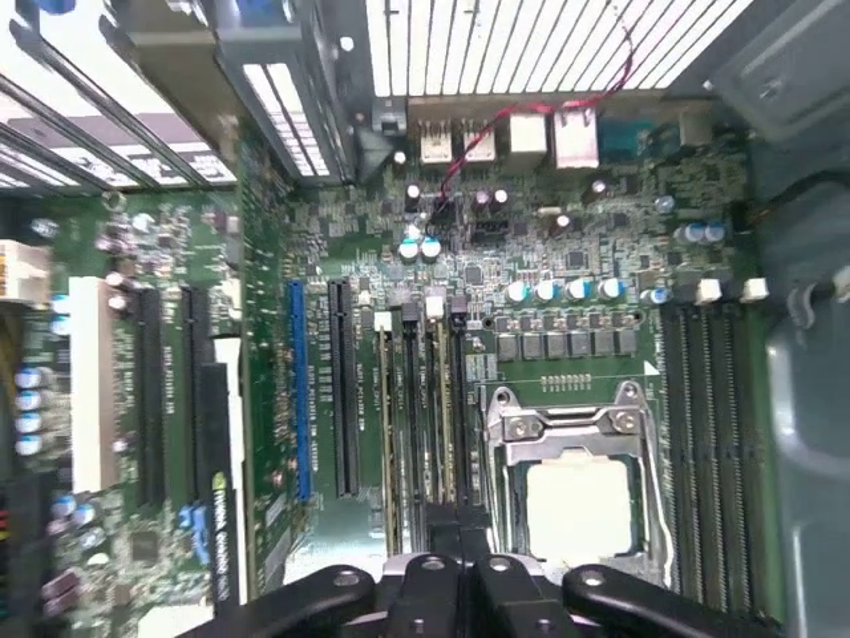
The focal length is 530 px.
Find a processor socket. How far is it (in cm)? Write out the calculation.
Position in the image: (574, 496)
Edge pixels: (489, 490), (659, 483)
Apparent size = √((659 - 489)² + (490 - 483)²) = 170 px
Real size ≈ 7.3 cm
Distance = focal length · real size / apparent size = 530 · 7.3 / 170 = 22.8 cm
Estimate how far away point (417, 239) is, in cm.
22.7
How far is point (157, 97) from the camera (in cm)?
15.0
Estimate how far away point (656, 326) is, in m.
0.231
